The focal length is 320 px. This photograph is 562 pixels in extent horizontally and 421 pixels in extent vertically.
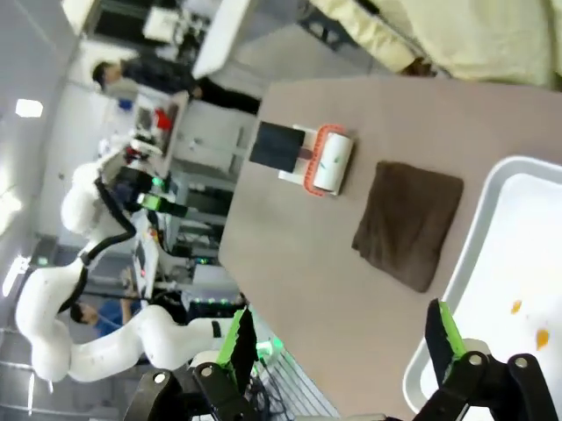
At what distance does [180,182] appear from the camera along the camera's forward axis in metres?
2.110

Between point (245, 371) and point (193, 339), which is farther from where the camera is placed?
point (193, 339)

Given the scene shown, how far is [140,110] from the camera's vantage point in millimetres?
5240

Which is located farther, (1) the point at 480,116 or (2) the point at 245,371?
(1) the point at 480,116

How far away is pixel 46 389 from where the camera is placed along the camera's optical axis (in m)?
2.267

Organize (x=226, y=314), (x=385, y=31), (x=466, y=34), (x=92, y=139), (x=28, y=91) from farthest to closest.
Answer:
1. (x=92, y=139)
2. (x=28, y=91)
3. (x=226, y=314)
4. (x=385, y=31)
5. (x=466, y=34)

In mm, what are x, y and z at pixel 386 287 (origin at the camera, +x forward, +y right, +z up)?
(468, 170, -104)

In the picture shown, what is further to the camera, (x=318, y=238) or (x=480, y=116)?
(x=318, y=238)

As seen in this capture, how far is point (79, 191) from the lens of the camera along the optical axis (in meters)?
0.615

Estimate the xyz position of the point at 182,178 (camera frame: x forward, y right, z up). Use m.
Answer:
(2.117, -0.644, 0.285)

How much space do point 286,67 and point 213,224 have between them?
1.474 m

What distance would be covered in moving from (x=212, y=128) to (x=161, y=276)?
7.277 ft

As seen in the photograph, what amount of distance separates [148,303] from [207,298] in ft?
1.562

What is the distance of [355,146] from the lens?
0.578m

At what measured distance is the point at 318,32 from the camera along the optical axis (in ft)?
6.838

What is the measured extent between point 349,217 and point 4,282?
14.880ft

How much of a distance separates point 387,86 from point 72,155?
5785mm

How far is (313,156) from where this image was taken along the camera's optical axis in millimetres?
570

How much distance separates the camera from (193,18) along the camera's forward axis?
3950mm

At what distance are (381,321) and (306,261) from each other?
0.222 m

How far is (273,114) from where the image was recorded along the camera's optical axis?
33.99 inches

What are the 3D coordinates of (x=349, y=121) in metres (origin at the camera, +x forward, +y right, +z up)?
(0.600, 0.143, 0.194)

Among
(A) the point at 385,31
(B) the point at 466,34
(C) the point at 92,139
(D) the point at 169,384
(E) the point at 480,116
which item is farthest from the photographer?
(C) the point at 92,139
